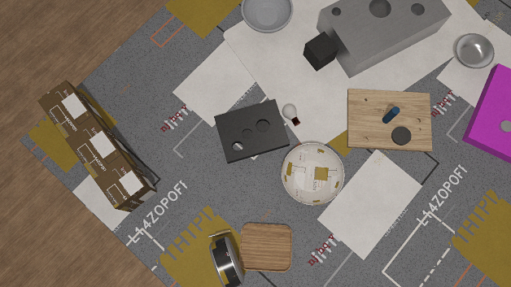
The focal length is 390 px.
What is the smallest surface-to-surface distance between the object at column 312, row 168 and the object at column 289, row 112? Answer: 0.04 metres
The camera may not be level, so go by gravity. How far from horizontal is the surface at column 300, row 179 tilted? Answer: 1 deg
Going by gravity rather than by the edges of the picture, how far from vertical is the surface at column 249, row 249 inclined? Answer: 90 deg
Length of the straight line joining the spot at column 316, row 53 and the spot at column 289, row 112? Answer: 0.13 metres
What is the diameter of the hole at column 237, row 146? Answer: 0.02 metres
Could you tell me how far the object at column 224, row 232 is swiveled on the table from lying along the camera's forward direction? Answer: 78 deg
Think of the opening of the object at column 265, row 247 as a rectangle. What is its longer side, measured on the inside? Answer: 0.09 metres
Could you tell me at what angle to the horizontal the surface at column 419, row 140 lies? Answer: 0 deg
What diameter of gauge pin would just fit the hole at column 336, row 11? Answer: 0.02 metres
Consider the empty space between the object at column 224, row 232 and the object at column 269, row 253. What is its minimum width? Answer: 0.02 metres
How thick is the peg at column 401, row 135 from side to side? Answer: 0.04 metres
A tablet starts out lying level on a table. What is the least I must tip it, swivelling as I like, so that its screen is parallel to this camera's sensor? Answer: 14 deg
